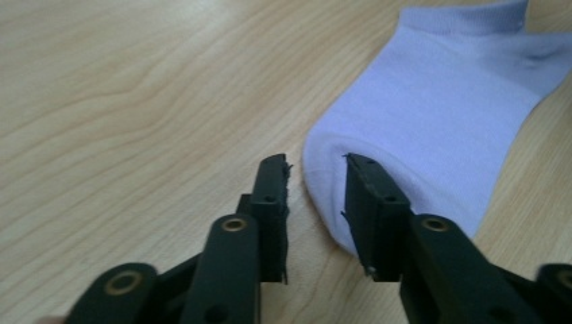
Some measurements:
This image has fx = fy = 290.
How far off is point (204, 174) from whoever took this picture?
a: 0.13m
b: 0.26m
a

Point (198, 138) further away than point (96, 234)?
a: Yes
b: No
a

How far away from the viewer does point (142, 85) sit?
a: 0.22m
b: 0.15m
b

Judging from the image, how far is point (198, 138) from point (204, 174)? Round it.
0.02m.

Is point (367, 42) less than 0.08m away from where the picture was taken?
a: No
b: Yes
a

